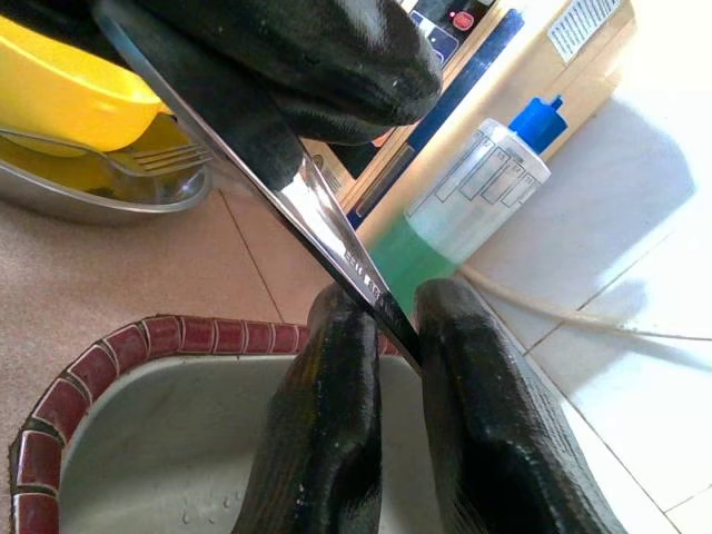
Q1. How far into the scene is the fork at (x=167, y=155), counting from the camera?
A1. 286mm

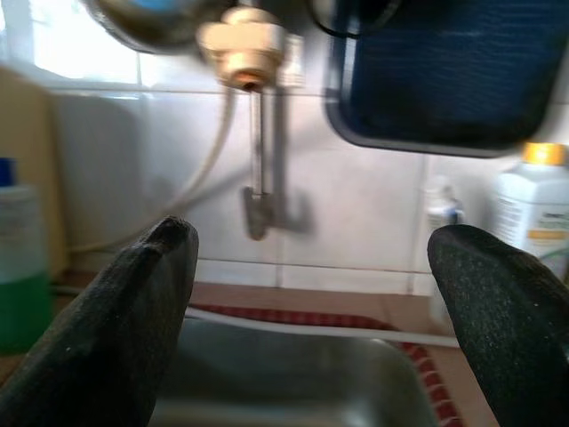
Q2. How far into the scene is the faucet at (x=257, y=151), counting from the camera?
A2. 476mm

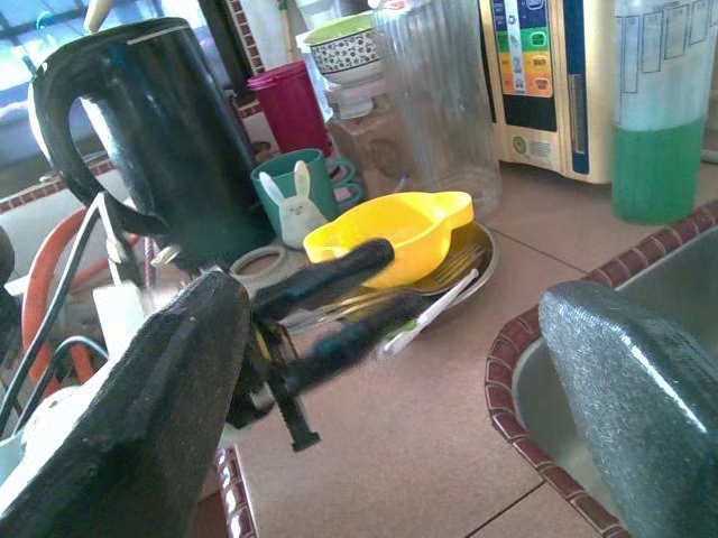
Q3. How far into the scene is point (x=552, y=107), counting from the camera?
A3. 411mm

